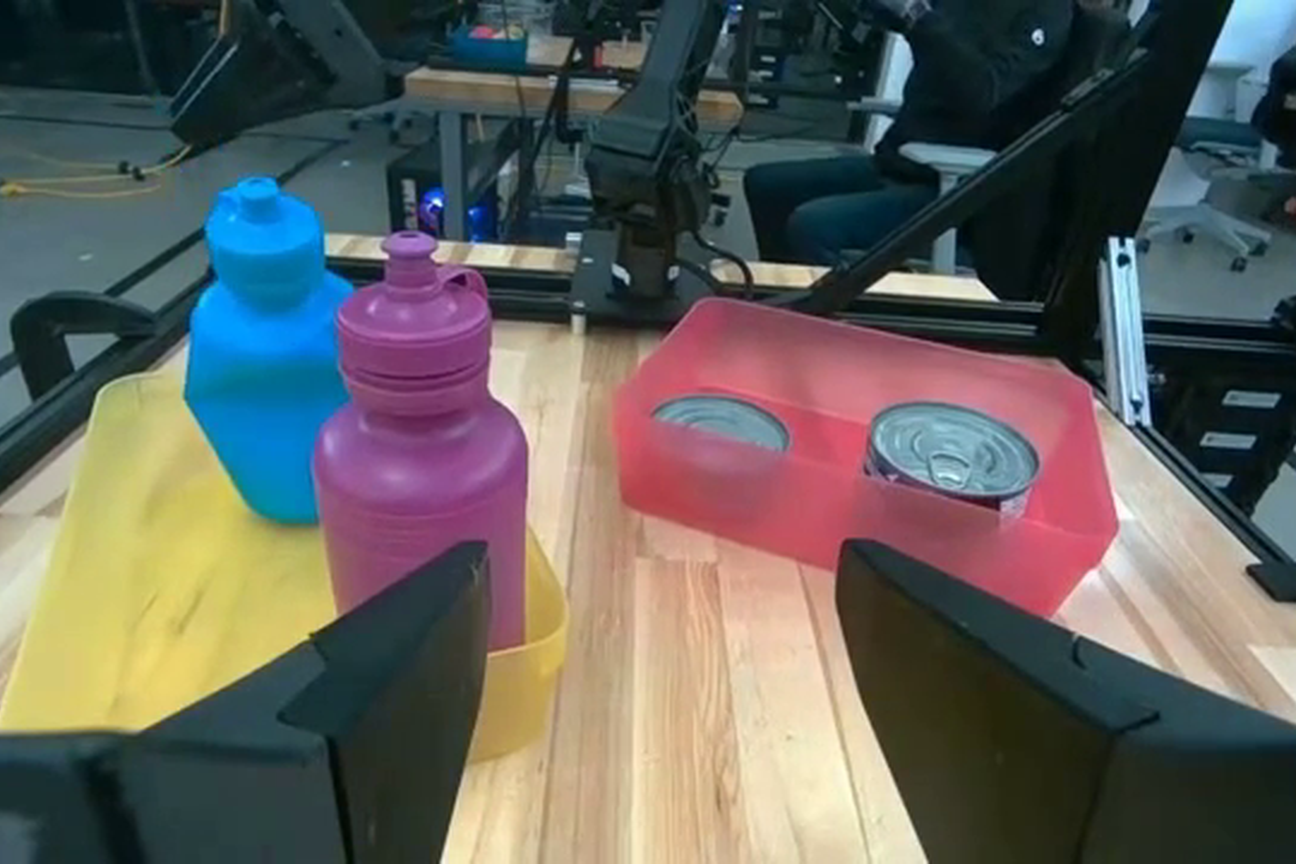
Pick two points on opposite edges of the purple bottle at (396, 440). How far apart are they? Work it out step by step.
Actual size ≈ 6.7 cm
Edges: (320, 439), (524, 442)
Size in the image = √((524 − 320)² + (442 − 439)²) = 204 px
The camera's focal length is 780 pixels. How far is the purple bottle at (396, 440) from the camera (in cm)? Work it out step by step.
Distance = focal length × actual size / size in the image = 780 × 6.7 / 204 = 25.6 cm
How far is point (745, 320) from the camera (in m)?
0.552
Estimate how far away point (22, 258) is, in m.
2.928
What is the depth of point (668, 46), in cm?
58.7
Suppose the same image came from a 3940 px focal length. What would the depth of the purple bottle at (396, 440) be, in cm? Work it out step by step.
Distance = focal length × actual size / size in the image = 3940 × 6.7 / 204 = 129.4 cm
